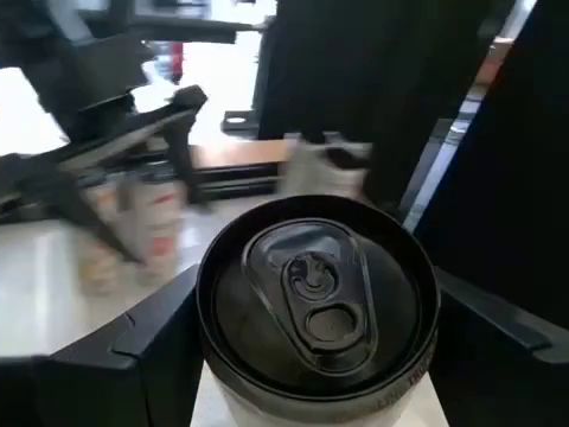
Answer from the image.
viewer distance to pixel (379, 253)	3.9 inches
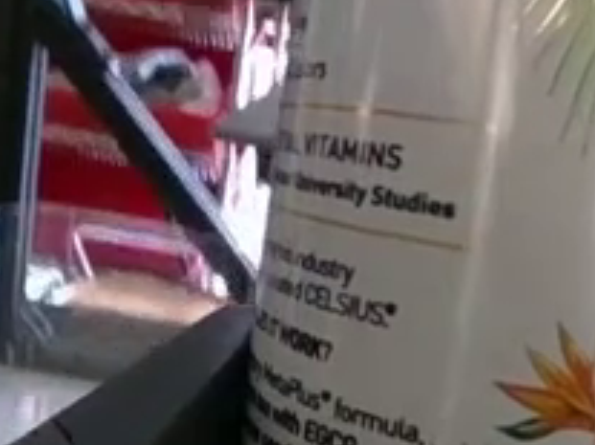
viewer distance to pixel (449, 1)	3.0 inches
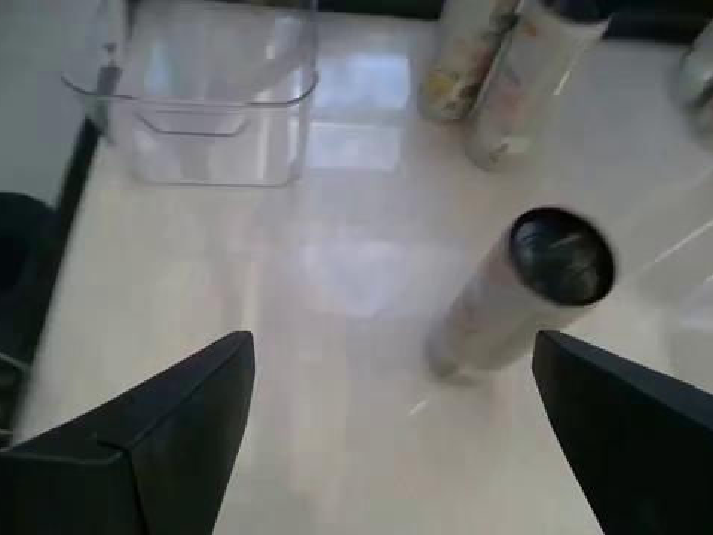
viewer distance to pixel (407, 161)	17.5 inches
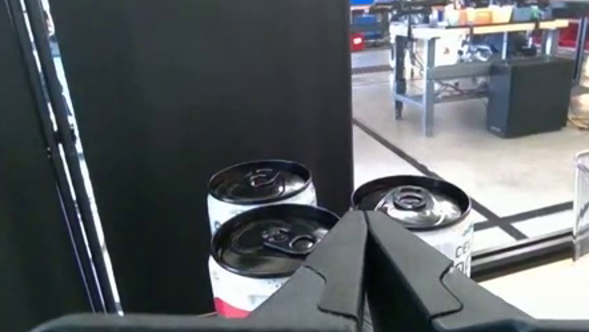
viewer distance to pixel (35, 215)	28.3 inches
